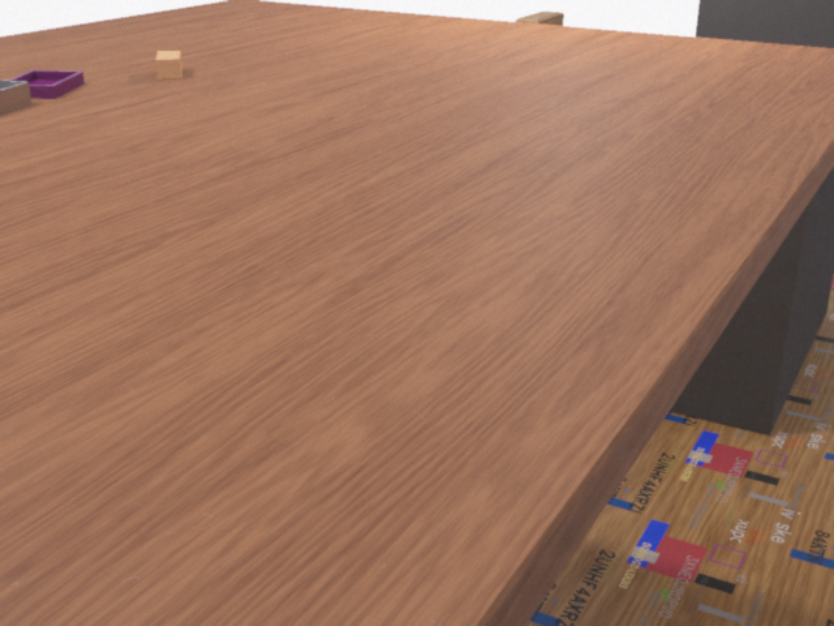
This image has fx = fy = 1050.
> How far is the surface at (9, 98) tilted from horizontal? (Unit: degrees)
90 deg
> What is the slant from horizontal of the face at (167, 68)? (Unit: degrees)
90 deg
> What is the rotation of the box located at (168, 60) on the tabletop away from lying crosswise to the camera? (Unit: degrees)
79 deg
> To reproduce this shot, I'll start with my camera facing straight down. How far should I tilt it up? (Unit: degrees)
67 deg
